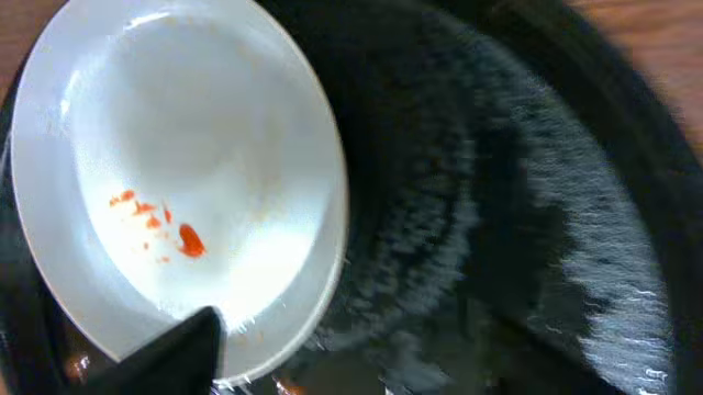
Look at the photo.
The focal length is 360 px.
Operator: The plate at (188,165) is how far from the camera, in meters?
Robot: 0.174 m
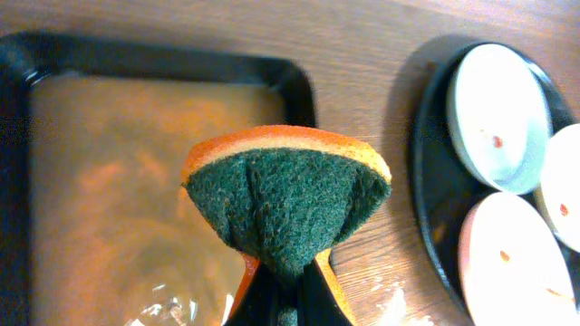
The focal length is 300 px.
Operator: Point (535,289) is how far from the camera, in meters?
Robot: 0.347 m
